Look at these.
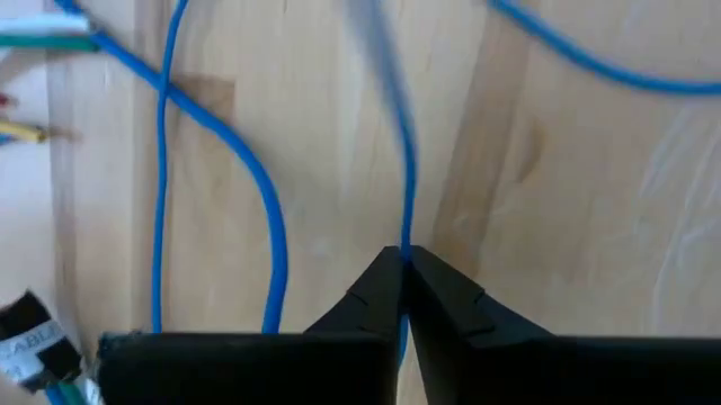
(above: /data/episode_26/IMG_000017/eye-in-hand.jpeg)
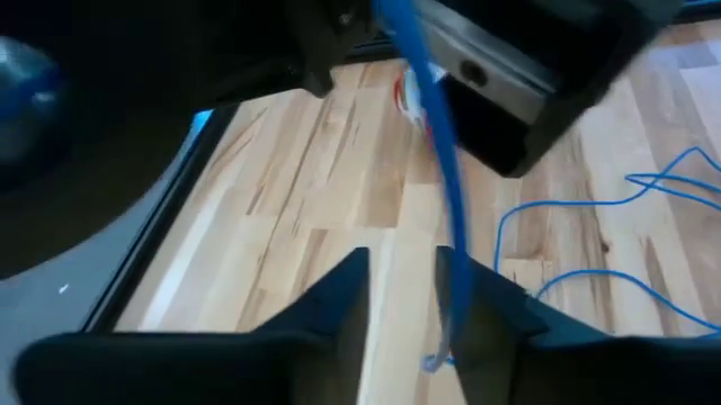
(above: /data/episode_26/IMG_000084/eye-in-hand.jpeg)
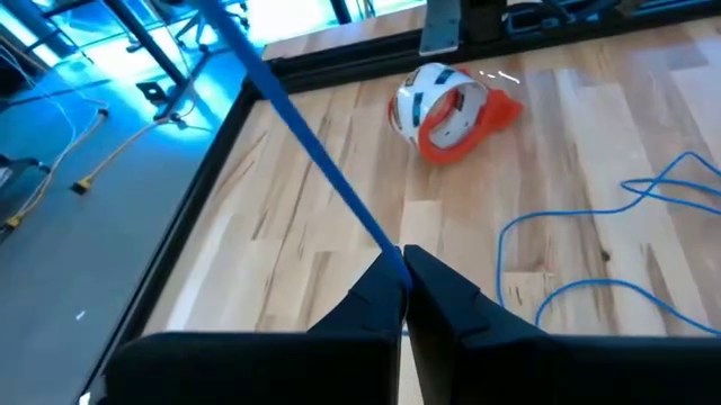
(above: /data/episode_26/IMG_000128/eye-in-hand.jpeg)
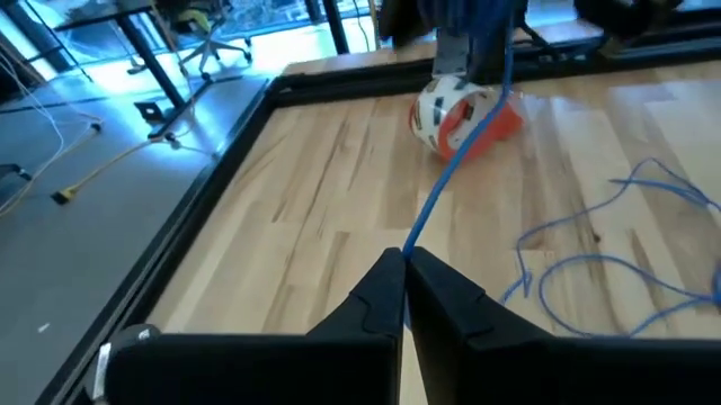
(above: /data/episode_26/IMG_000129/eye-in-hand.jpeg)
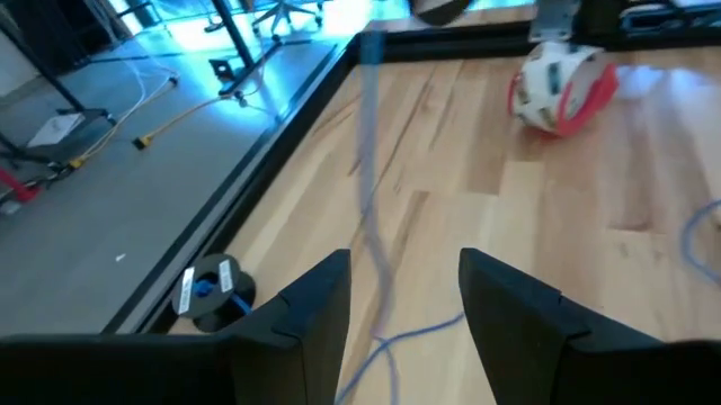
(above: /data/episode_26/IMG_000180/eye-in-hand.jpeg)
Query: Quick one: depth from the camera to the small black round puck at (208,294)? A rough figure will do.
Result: approx. 327 mm
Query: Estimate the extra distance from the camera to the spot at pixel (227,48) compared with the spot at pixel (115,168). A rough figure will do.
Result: approx. 893 mm
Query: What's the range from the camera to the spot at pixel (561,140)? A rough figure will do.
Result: approx. 389 mm
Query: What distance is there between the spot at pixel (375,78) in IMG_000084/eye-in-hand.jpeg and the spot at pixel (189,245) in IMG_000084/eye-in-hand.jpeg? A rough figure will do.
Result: approx. 312 mm
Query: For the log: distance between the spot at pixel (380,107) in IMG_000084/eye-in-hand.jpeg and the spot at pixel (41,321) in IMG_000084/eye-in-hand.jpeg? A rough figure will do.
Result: approx. 1812 mm
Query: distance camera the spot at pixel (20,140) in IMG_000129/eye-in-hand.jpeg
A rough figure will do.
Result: approx. 3019 mm
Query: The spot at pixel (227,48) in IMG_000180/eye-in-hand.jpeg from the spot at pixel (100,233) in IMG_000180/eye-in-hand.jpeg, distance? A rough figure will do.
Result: approx. 2032 mm
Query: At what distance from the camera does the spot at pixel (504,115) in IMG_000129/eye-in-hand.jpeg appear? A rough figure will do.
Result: approx. 417 mm
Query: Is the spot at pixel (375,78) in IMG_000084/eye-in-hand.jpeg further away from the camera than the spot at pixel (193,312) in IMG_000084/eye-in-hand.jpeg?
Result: yes
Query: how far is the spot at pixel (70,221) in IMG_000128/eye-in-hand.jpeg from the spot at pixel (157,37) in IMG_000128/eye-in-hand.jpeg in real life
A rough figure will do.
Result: approx. 1614 mm
